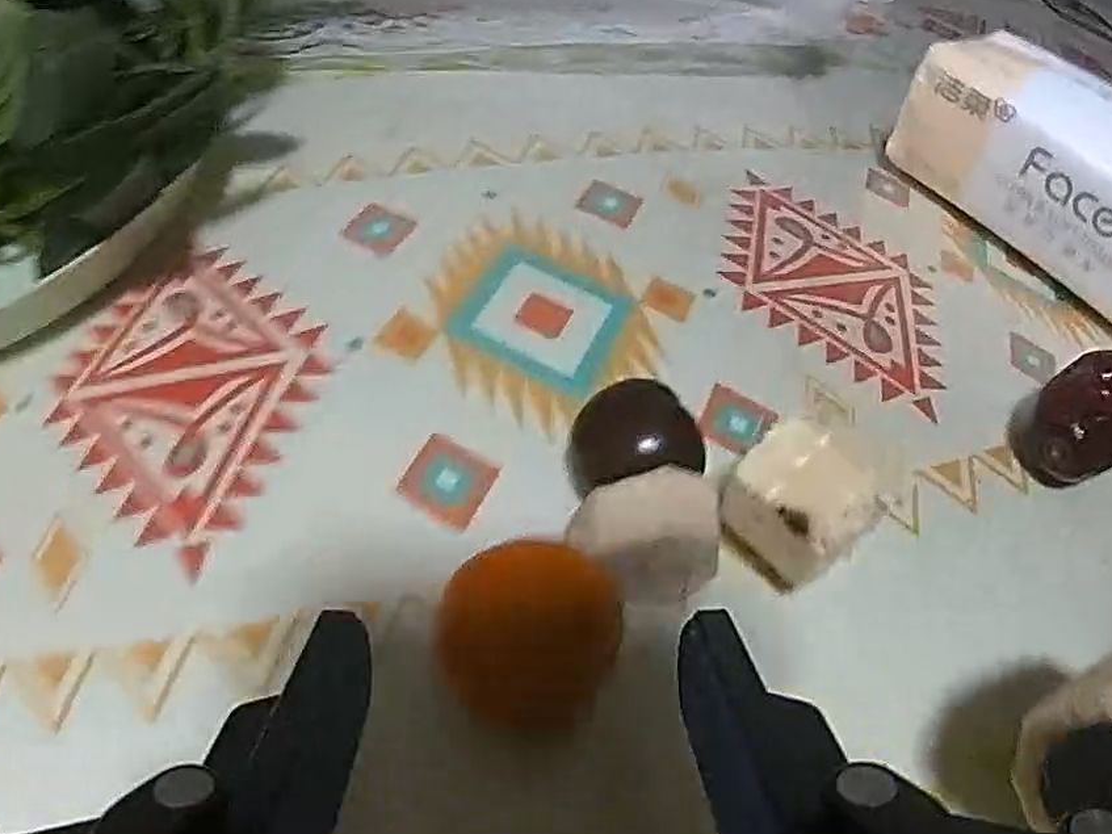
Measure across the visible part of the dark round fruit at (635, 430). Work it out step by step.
Real size ≈ 2.6 cm
Edge pixels: (569, 442), (694, 420)
Size in the image = √((694 − 569)² + (442 − 420)²) = 127 px
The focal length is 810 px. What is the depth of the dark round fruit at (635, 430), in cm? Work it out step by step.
Depth = focal length × real size ÷ size in the image = 810 × 2.6 ÷ 127 = 16.6 cm
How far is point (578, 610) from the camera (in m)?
0.12
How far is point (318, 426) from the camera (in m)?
0.18
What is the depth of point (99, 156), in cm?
17.0
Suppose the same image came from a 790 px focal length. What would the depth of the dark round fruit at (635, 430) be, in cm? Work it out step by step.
Depth = focal length × real size ÷ size in the image = 790 × 2.6 ÷ 127 = 16.2 cm
